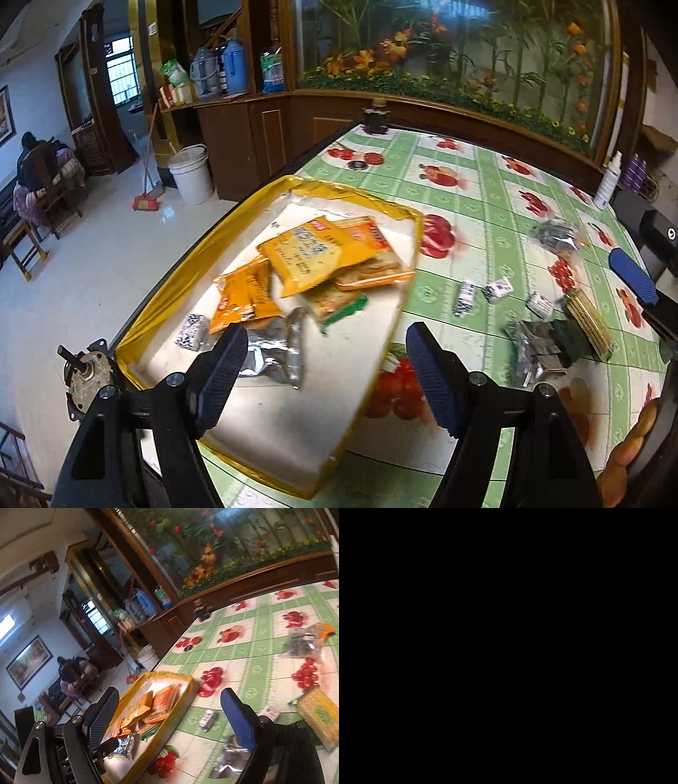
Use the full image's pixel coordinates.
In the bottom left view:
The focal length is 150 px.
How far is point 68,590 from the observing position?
119.93 inches

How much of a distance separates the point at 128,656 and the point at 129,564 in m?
1.99

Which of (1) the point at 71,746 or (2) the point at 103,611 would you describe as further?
(2) the point at 103,611

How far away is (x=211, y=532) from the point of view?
928 mm

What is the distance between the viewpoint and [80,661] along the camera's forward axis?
344.4 centimetres

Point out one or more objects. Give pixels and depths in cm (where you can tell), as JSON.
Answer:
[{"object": "crumpled silver foil packet", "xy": [227, 759], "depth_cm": 13.4}, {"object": "long yellow wafer pack", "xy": [320, 716]}]

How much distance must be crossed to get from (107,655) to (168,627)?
105.30 inches

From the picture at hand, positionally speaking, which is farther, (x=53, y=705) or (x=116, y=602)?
(x=53, y=705)

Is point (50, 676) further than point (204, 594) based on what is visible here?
Yes

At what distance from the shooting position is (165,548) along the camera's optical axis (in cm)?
123.8

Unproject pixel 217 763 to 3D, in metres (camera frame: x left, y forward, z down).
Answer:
(-0.068, 0.150, 0.164)

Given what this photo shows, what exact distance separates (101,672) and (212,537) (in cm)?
429.3

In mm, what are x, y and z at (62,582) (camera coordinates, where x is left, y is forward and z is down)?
(2548, 2594, -1529)

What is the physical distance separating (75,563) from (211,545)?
2109 mm

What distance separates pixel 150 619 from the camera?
171.7 cm

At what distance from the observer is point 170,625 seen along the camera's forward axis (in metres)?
1.62

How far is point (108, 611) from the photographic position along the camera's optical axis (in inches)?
83.56

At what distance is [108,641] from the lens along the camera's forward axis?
375.0cm
